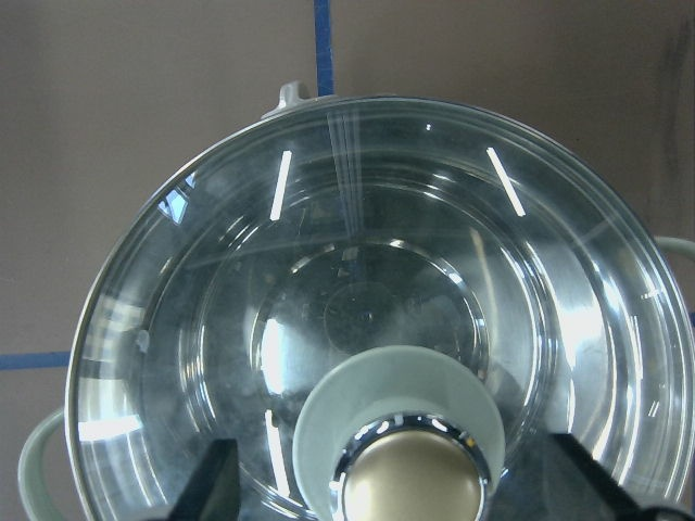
From the viewpoint of this photo, the spot at (x=312, y=93) is 314 mm away.
Checking the spot at (x=83, y=197) against the spot at (x=169, y=502), the farther from the camera turns out to be the spot at (x=83, y=197).
Depth-wise, of the spot at (x=484, y=398) and the spot at (x=131, y=86), the nearer is the spot at (x=484, y=398).
The distance from the camera to the spot at (x=522, y=114) is 318 mm.
The camera is separated from the spot at (x=602, y=340) by 214 mm.
